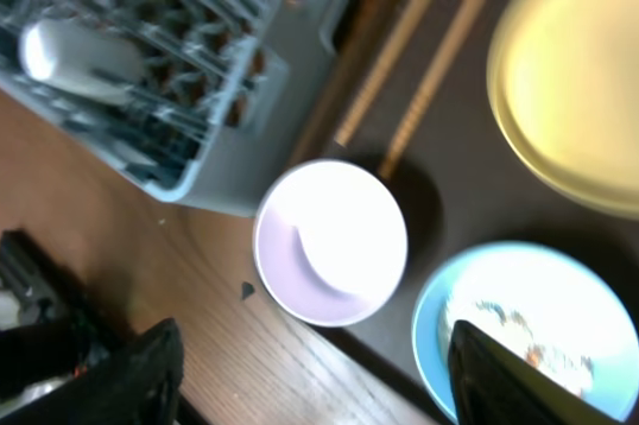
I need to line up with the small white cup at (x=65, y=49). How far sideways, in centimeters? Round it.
left 23 centimeters
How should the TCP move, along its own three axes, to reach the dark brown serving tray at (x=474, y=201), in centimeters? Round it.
right 12 centimeters, down 4 centimeters and forward 19 centimeters
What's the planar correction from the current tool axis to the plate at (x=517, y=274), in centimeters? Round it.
right 13 centimeters and down 7 centimeters
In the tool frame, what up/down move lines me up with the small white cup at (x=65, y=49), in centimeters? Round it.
up 6 centimeters
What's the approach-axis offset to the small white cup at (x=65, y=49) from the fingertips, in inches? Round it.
12 inches
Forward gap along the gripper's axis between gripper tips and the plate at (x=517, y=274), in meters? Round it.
0.14 meters
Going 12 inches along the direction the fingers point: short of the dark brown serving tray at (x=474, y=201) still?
no
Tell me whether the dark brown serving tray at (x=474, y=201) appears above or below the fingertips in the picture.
above
